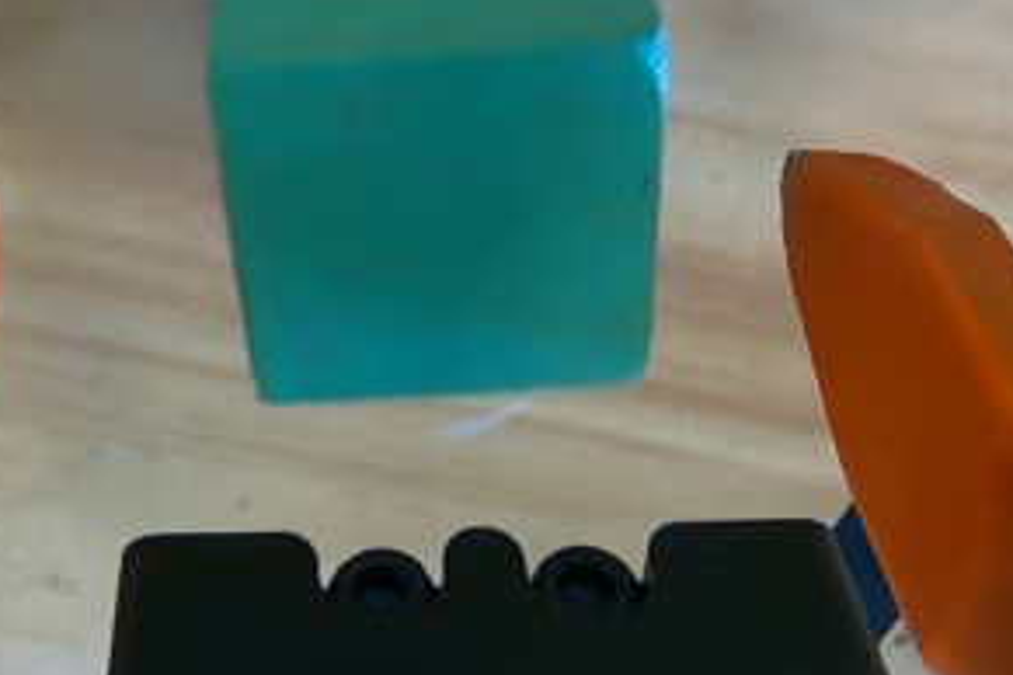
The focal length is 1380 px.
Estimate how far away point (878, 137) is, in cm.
17.0
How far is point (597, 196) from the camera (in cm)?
12.4
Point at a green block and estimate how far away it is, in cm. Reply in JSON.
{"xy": [440, 126], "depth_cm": 12.1}
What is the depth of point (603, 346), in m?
0.134
